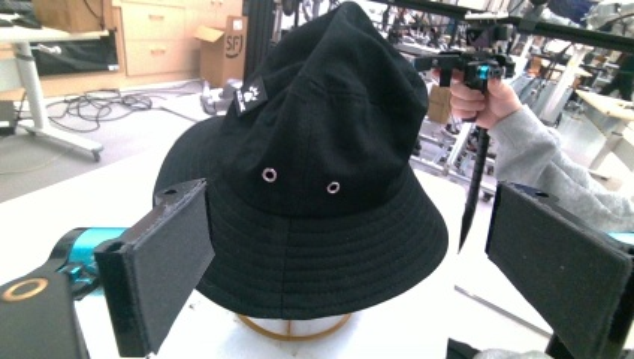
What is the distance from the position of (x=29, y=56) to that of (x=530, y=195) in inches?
82.74

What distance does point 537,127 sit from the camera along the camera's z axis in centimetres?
49.7

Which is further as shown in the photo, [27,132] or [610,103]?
[610,103]

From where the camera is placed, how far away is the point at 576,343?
6.9 centimetres

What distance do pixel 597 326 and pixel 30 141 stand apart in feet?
7.515

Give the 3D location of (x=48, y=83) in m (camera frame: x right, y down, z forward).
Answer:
(-1.832, -0.658, 2.195)

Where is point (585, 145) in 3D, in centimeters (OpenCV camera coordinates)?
(283.6, -35.5, 340.1)

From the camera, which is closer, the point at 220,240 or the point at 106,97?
the point at 220,240

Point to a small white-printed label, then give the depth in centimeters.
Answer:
(250, 94), 26.1 centimeters

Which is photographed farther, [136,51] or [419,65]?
[136,51]

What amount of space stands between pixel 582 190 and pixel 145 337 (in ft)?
1.983

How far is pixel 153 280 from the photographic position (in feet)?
0.221

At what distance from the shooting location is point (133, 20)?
249.6cm

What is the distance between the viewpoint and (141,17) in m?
2.538

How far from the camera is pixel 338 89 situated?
0.215 m

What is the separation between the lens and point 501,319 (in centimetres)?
125.0

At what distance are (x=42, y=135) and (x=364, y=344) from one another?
2061 millimetres

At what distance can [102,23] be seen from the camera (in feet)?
4.681
